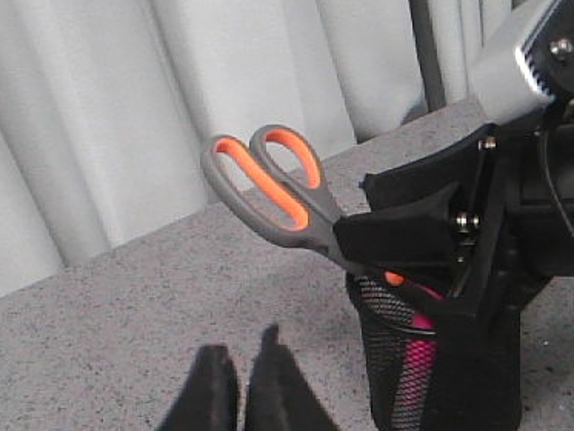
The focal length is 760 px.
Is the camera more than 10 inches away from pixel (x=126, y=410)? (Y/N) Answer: Y
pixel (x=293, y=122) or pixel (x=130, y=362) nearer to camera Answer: Pixel (x=130, y=362) is the nearer one.
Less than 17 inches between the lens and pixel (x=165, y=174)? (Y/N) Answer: N
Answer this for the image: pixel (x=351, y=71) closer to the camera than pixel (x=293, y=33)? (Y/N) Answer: N
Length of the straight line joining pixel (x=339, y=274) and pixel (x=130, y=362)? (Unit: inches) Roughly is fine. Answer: Best guess: 6 inches.
